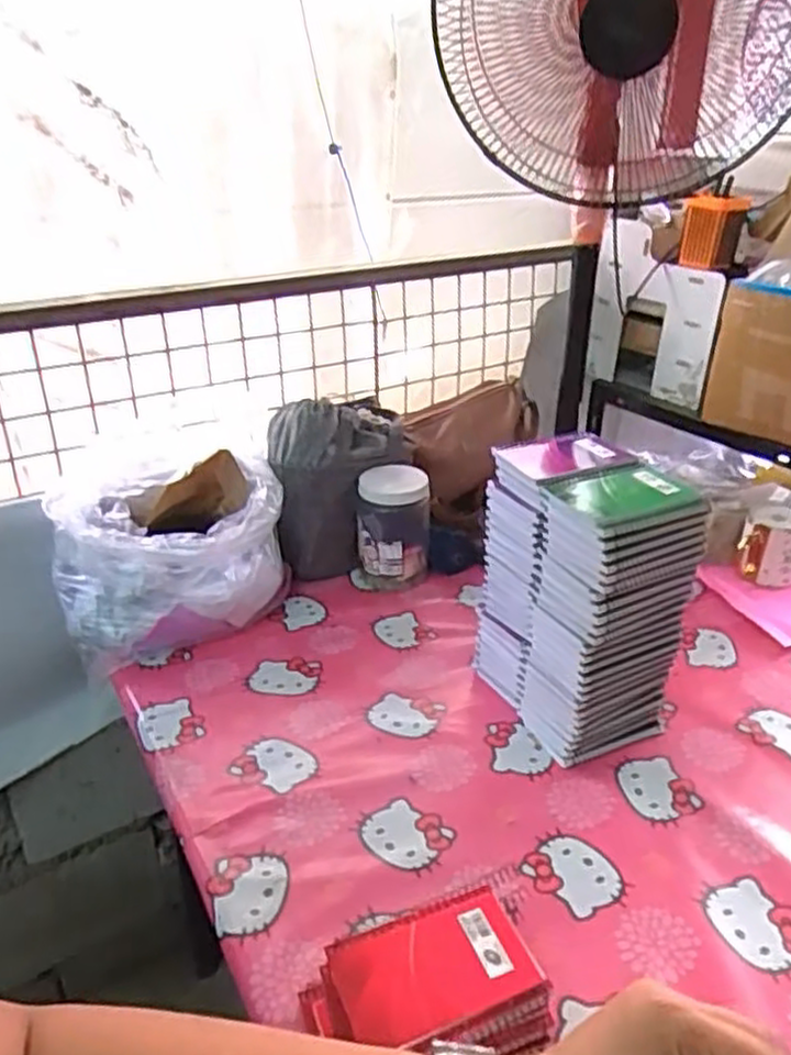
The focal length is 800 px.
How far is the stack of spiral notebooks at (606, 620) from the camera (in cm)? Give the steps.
Opposite edges: (589, 434), (562, 767)
Real size ~ 36.1 cm
Size in pixels = sqrt((589 - 562)**2 + (767 - 434)**2) = 334 px
Depth = focal length * real size / size in pixels = 800 * 36.1 / 334 = 86.5 cm
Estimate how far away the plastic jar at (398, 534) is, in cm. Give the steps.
Opposite edges: (393, 464), (393, 589)
Real size ~ 18.0 cm
Size in pixels = 589 - 464 = 125 px
Depth = focal length * real size / size in pixels = 800 * 18.0 / 125 = 115.2 cm
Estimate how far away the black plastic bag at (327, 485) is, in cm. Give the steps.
Opposite edges: (324, 398), (324, 579)
Real size ~ 26.4 cm
Size in pixels = 579 - 398 = 181 px
Depth = focal length * real size / size in pixels = 800 * 26.4 / 181 = 116.7 cm
